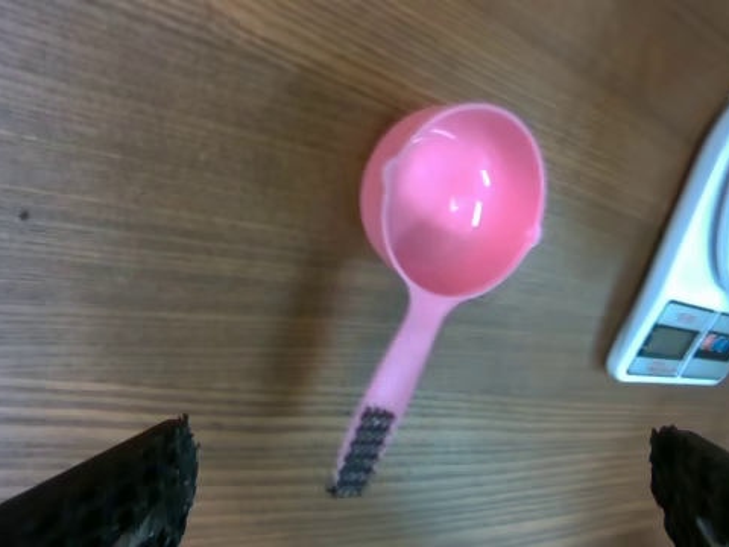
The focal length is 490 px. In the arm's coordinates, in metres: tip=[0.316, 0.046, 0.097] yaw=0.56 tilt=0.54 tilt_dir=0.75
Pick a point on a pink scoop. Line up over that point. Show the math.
Pink scoop: pixel (453, 192)
Spot straight below the gripper: (282, 271)
Error right in the picture ≈ 0.076 m
Error up in the picture ≈ 0.023 m
Picture right, in the arm's axes = (cos(yaw), sin(yaw)) = (cos(0.56), sin(0.56)) = (0.847, 0.531)
Picture up, in the arm's axes = (-sin(yaw), cos(yaw)) = (-0.531, 0.847)
Move = error right × picture right + error up × picture up = 0.076 × (0.847, 0.531) + 0.023 × (-0.531, 0.847) = (0.052, 0.060) m
Target = tip + move = (0.316, 0.046) + (0.052, 0.060) = (0.368, 0.106) m
Distance to move = √(0.052² + 0.060²) = 0.079 m
Lined up already (within 0.02 m)? 0.079 ≥ 0.02, so no
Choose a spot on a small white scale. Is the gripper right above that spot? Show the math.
Small white scale: pixel (688, 327)
Spot straight below the gripper: (282, 271)
Error right in the picture ≈ 0.255 m
Error up in the picture ≈ -0.081 m
Picture right, in the arm's axes = (cos(yaw), sin(yaw)) = (cos(0.56), sin(0.56)) = (0.847, 0.531)
Picture up, in the arm's axes = (-sin(yaw), cos(yaw)) = (-0.531, 0.847)
Move = error right × picture right + error up × picture up = 0.255 × (0.847, 0.531) + (-0.081) × (-0.531, 0.847) = (0.259, 0.067) m
Target = tip + move = (0.316, 0.046) + (0.259, 0.067) = (0.575, 0.113) m
Distance to move = √(0.259² + 0.067²) = 0.268 m
Lined up (within 0.02 m)? 0.268 ≥ 0.02, so no
